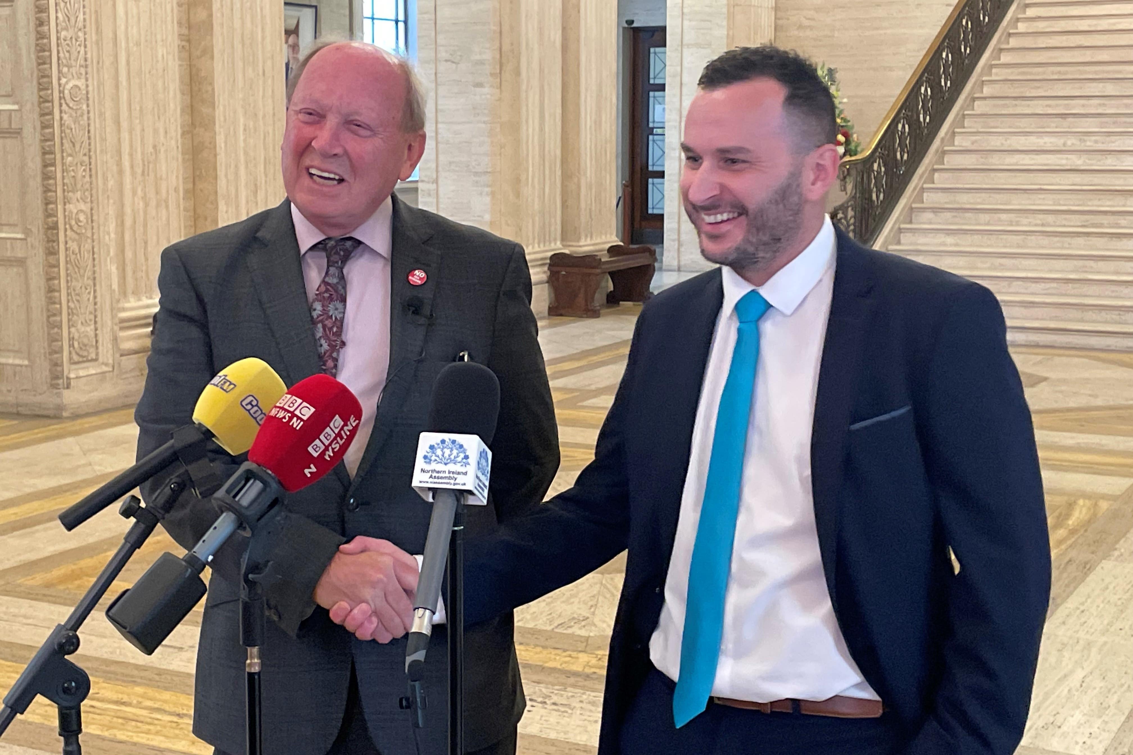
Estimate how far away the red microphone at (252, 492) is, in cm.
143.9
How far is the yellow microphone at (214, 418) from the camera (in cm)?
169.1
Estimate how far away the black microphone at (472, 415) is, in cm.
150.0
